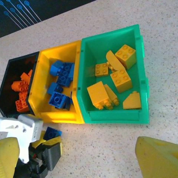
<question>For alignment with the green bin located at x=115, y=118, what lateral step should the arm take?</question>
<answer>Right 2.9 inches</answer>
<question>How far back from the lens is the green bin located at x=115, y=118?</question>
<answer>Approximately 10.5 inches</answer>
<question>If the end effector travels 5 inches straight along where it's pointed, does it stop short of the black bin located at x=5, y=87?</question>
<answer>Yes</answer>
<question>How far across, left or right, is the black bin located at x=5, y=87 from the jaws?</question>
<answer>Left 7.7 inches</answer>
